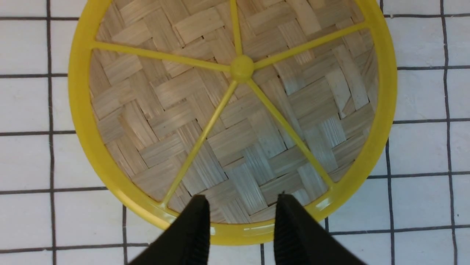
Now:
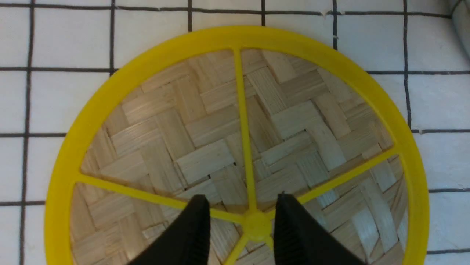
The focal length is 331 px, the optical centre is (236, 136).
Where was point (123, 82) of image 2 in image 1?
out of view
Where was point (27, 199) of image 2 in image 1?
[52, 72]
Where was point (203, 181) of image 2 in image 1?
[198, 41]
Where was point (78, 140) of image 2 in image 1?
[92, 14]
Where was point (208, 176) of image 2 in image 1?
[202, 36]
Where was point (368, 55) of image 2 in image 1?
out of view
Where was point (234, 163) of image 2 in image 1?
[223, 26]
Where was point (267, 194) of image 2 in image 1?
[252, 51]
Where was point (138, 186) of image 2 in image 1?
[144, 48]
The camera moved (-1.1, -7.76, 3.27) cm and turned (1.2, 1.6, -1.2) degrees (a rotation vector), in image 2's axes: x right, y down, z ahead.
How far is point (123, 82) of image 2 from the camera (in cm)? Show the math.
In image 1: out of view, so can't triangulate
Depth ≈ 18.5 cm
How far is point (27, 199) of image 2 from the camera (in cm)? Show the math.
In image 1: (52, 72)
Lens distortion: small
With the camera's turn undone = (52, 72) rotated by (-1.2, -1.6, 1.2) degrees = (42, 74)
Shift in y = 74 − 199 = -125 px
Pixels from centre = 74 − 136 = -62 px
Depth = (focal length × move down − pixels from centre × move ahead) / shift = (331 × (-7.76) − (-62) × 3.27) / (-125) = (-2568.56 − (-202.74)) / (-125) = -2365.82 / (-125) = 18.9 cm
